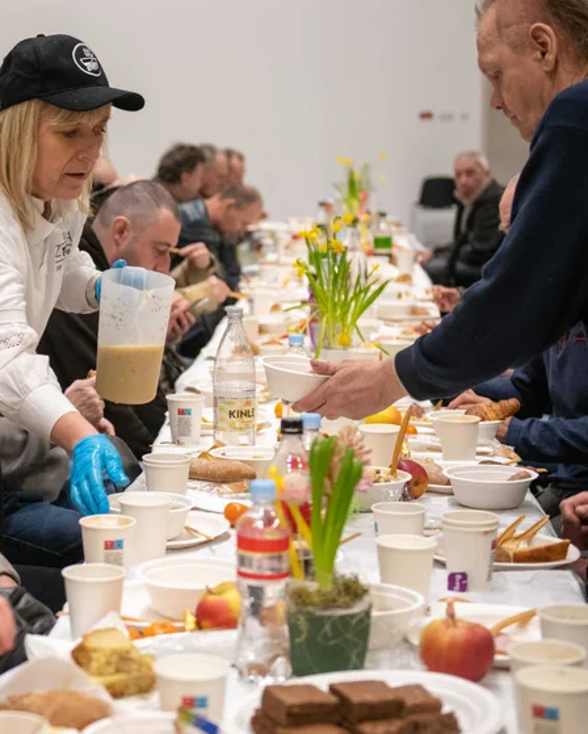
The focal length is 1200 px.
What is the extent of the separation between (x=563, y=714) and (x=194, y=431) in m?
1.51

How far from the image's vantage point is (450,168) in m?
10.6

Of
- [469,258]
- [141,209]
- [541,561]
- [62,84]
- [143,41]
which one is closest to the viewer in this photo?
[541,561]

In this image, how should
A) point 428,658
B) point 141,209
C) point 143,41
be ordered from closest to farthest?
point 428,658, point 141,209, point 143,41

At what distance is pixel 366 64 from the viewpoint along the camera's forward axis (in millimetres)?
10531

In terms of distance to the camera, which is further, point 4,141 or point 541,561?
point 4,141

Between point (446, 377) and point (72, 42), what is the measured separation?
41.6 inches

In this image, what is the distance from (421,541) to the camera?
1.56 m

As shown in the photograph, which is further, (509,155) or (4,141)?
(509,155)

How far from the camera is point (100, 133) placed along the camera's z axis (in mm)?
2426

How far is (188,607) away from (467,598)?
37cm

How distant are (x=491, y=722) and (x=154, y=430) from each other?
2665mm

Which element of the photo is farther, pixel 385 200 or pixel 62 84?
pixel 385 200

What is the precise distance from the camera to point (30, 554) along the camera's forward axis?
2760mm

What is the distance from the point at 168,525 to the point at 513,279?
2.06 feet

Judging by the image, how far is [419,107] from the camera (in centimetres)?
1057

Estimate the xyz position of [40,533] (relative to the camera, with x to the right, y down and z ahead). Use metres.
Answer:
(-0.58, 0.38, 2.74)

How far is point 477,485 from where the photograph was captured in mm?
2059

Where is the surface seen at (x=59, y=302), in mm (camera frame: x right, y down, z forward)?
(-562, -154, 2889)

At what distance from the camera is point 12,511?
112 inches

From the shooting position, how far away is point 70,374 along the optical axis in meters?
3.44

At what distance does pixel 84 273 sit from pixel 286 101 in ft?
26.4

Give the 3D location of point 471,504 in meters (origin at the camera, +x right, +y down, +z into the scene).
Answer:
(0.31, 0.24, 2.09)
